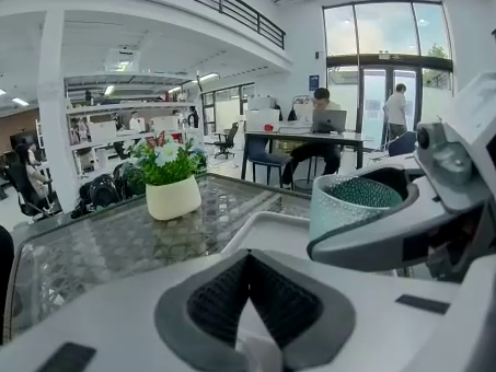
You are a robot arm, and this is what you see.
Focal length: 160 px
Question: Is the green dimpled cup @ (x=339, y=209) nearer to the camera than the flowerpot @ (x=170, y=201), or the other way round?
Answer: Should be the green dimpled cup.

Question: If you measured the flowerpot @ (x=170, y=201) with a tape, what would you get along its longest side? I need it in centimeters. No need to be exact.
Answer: About 12 cm, I think.

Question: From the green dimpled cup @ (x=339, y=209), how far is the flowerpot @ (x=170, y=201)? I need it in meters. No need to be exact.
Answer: Around 0.31 m.

